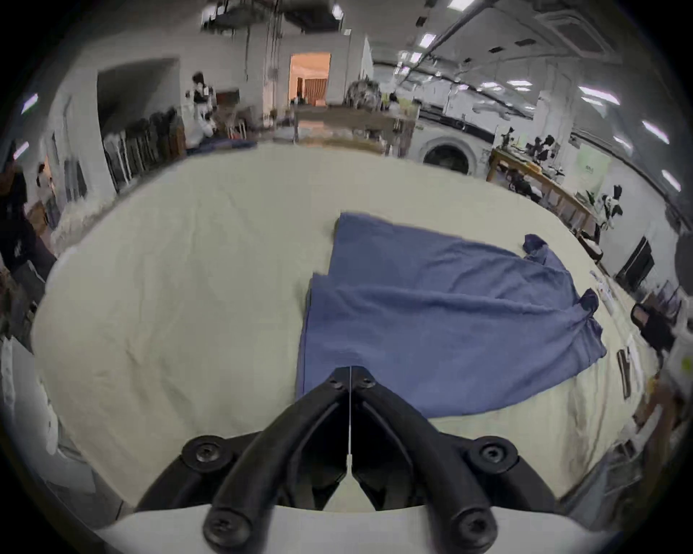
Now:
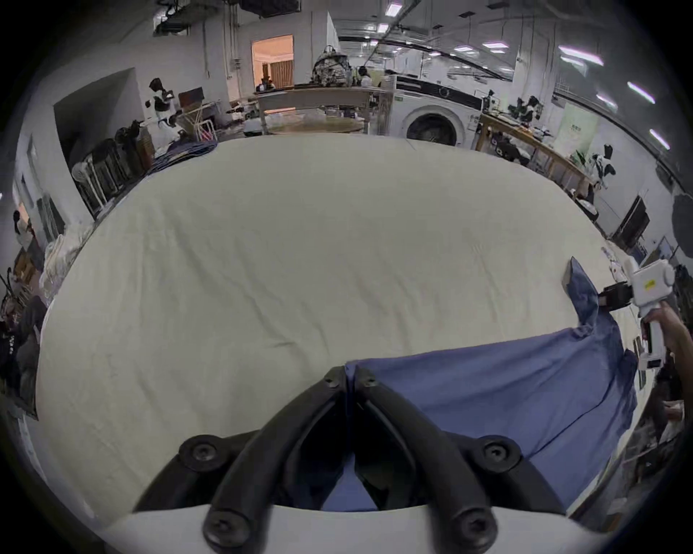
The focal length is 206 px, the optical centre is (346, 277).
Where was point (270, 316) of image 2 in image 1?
[309, 259]
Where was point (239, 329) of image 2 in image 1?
[284, 263]
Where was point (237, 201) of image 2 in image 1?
[282, 186]
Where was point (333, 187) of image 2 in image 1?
[360, 189]
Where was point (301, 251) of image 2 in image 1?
[335, 224]
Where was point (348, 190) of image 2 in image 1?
[371, 193]
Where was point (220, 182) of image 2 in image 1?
[265, 171]
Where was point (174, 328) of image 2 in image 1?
[224, 259]
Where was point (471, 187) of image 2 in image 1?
[471, 206]
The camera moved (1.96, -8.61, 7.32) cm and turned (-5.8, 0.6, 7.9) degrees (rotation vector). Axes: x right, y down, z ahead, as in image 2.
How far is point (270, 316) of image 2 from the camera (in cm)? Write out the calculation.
In image 1: (309, 259)
Lens distortion: small
Corrected for the turn = (309, 259) rotated by (5.8, -0.6, -7.9) degrees = (303, 243)
Disparity in y = 243 − 316 = -73 px
Pixels from centre = 243 − 277 = -34 px
Depth = (focal length × move down − pixels from centre × move ahead) ÷ disparity = (206 × (-8.61) − (-34) × 7.32) ÷ (-73) = (-1773.66 − (-248.88)) ÷ (-73) = -1524.78 ÷ (-73) = 20.9 cm
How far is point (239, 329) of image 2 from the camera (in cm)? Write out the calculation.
In image 1: (284, 263)
Lens distortion: too large to triangulate
Depth ≈ 18.9 cm
